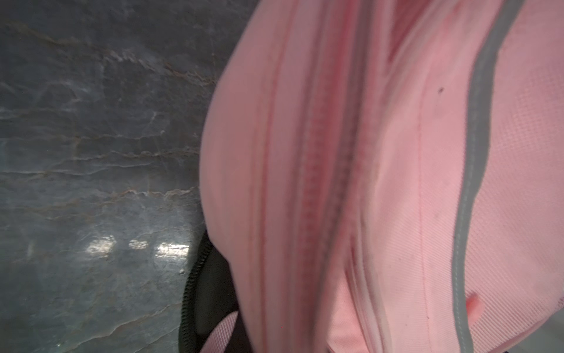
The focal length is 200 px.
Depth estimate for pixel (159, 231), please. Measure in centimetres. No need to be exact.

11 cm

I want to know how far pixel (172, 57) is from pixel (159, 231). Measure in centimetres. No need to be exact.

9 cm

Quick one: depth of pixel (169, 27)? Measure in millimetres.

90 mm

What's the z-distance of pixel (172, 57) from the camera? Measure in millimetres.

94 mm

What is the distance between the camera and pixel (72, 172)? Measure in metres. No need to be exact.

0.09 m

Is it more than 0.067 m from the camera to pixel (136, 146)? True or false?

true

